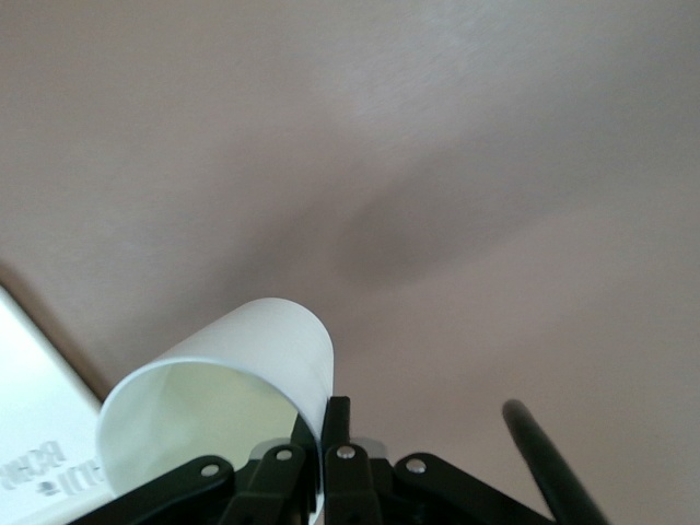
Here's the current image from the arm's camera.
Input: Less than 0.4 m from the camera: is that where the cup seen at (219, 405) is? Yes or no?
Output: yes
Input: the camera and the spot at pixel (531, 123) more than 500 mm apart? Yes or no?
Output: no
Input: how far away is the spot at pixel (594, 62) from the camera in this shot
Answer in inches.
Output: Depth: 9.8 in.
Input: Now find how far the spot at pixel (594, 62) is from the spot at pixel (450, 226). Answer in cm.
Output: Estimated: 12.7 cm.
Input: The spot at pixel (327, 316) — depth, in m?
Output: Around 0.301 m.
